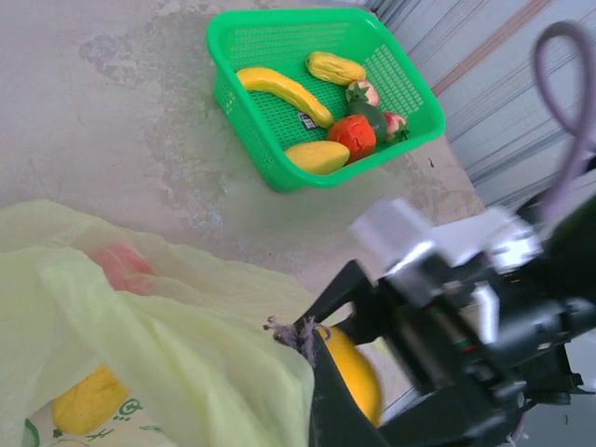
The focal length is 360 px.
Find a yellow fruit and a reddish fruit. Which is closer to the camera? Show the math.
Yellow fruit: at (88, 401), depth ≈ 27.7 cm
Reddish fruit: at (122, 265), depth ≈ 34.2 cm
Compare the depths: 27.7 < 34.2
Closer to the camera: yellow fruit
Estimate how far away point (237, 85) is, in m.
0.42
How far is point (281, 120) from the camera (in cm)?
56.3
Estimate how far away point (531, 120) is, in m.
0.70
